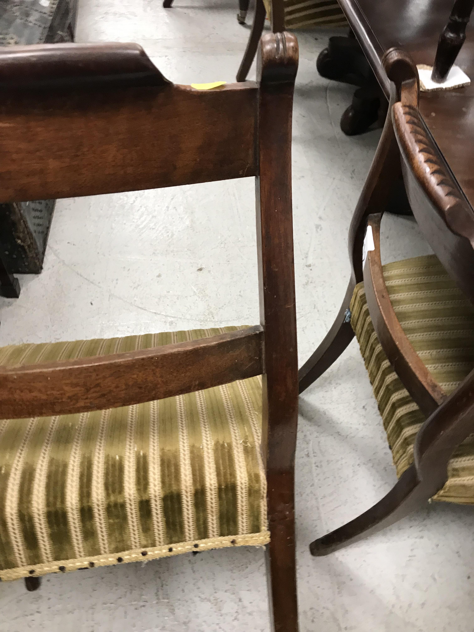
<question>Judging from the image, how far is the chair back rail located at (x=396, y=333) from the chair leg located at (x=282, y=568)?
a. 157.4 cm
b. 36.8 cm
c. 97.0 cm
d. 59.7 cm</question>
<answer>b.</answer>
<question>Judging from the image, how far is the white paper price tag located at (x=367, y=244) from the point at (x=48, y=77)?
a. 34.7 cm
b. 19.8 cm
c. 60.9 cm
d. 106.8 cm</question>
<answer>c.</answer>
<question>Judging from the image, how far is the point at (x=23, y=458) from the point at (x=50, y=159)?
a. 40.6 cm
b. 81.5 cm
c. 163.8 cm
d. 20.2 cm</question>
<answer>a.</answer>
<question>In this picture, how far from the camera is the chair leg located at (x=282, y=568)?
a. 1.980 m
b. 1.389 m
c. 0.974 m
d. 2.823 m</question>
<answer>c.</answer>
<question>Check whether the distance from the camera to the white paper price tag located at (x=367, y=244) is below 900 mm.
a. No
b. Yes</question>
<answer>a.</answer>
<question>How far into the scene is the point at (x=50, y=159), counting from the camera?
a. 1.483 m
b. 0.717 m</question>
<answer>b.</answer>
